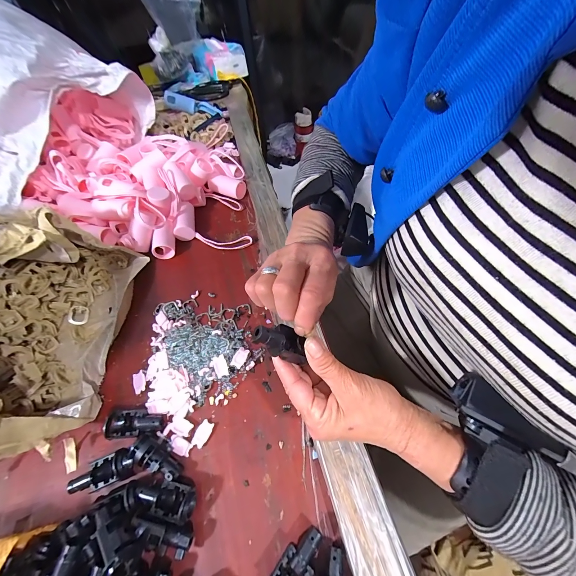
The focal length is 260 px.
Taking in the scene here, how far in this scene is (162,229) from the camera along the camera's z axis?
38.7 cm

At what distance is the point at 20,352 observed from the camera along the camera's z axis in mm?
299

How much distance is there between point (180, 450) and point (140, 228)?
293 mm

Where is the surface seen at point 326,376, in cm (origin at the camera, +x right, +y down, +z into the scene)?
(3.0, 6.9, 20.4)

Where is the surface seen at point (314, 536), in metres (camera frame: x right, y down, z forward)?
(0.022, 0.200, 0.210)

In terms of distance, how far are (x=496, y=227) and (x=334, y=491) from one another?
0.787ft

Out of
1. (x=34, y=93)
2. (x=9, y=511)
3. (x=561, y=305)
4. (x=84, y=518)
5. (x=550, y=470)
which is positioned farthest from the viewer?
(x=34, y=93)

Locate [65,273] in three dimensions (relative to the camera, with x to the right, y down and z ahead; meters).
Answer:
(-0.311, -0.020, 0.364)

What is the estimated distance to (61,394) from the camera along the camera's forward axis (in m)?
0.300

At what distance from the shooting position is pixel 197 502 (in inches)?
9.50

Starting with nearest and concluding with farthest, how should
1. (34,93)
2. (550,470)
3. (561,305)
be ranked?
(561,305) → (550,470) → (34,93)

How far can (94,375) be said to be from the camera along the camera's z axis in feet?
1.000

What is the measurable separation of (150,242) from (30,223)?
13.3 cm

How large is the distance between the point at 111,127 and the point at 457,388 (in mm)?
703

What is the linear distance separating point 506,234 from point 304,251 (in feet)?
0.422

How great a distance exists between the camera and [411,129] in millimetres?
198

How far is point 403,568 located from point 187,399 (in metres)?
0.234

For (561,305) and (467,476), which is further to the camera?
(467,476)

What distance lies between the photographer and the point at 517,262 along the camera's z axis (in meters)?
0.148

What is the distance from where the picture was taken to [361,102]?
26.1 centimetres

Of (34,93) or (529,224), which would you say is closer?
(529,224)

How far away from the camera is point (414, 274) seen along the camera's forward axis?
20.5 centimetres

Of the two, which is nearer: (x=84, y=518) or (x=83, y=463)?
(x=84, y=518)
